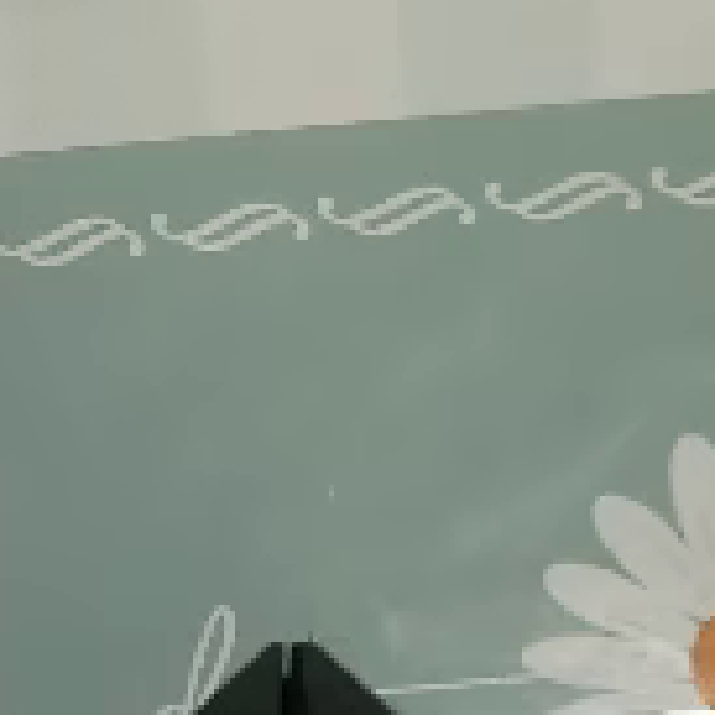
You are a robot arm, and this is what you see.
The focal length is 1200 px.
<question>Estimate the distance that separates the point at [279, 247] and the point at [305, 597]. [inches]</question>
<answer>3.4 inches</answer>
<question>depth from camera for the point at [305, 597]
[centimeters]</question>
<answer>Roughly 29.4 centimeters from the viewpoint.</answer>
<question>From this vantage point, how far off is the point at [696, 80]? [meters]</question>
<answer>It's roughly 0.276 meters from the lens.</answer>
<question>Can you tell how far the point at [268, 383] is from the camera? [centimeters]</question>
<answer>28.1 centimeters from the camera.</answer>
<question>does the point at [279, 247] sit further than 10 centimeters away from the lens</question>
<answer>Yep.</answer>
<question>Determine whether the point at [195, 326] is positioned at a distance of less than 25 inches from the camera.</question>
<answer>Yep.</answer>
